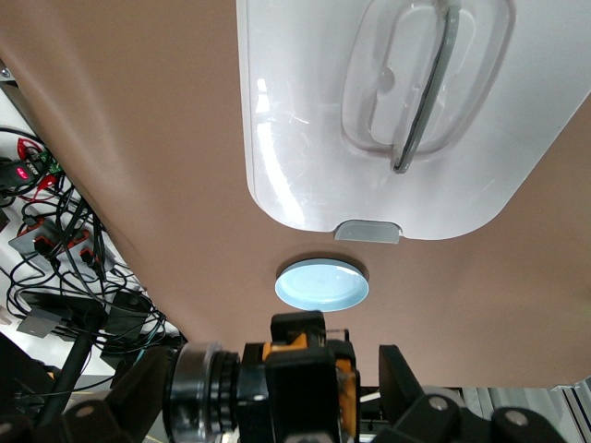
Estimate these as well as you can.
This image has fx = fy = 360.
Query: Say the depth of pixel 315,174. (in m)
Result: 0.300
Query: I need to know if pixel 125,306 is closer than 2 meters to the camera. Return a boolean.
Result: True
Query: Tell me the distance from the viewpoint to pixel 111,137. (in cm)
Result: 46.4
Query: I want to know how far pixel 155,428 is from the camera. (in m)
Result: 0.164
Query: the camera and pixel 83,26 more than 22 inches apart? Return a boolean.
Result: False
